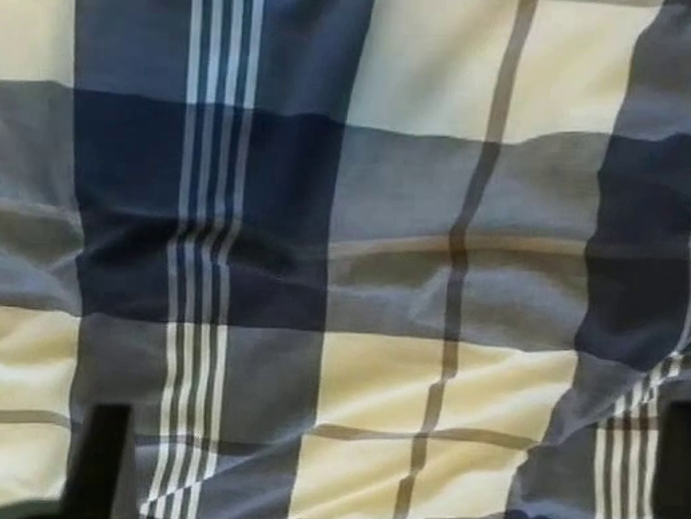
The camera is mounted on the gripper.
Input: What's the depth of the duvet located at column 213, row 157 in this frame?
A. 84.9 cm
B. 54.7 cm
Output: B
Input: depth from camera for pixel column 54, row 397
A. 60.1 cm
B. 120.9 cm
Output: A
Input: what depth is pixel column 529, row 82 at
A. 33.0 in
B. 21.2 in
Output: B
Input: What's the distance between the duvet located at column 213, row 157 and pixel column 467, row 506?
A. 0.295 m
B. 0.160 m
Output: A
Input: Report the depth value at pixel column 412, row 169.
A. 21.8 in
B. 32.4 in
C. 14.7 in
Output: A
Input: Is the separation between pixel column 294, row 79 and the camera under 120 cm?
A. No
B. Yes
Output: B
